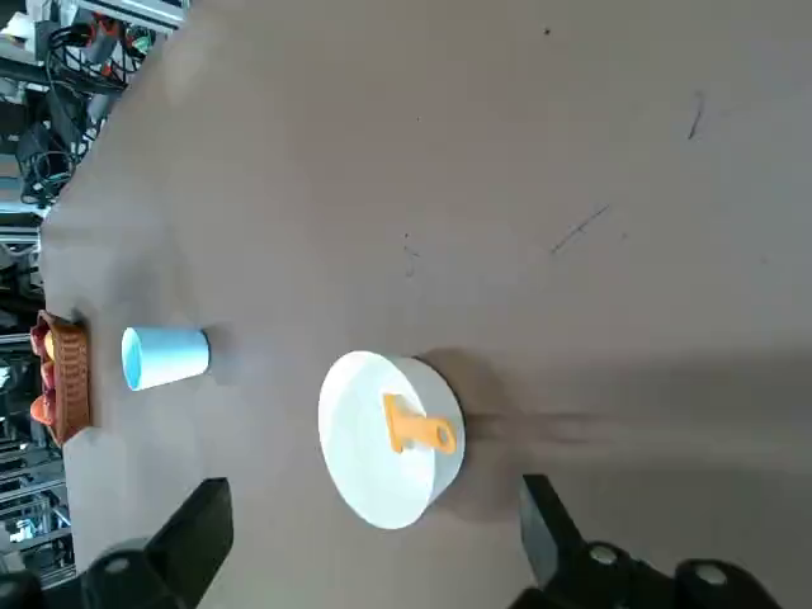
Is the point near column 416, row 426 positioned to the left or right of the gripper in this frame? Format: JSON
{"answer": "right"}
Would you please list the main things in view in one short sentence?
There is a brown basket of fruit, a light blue cup, a white bowl with an orange-handled item in it, black gripper fingers, and some cables and equipment in the background.
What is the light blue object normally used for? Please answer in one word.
Drinking
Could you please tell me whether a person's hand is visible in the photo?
No, there is no person's hand in view.
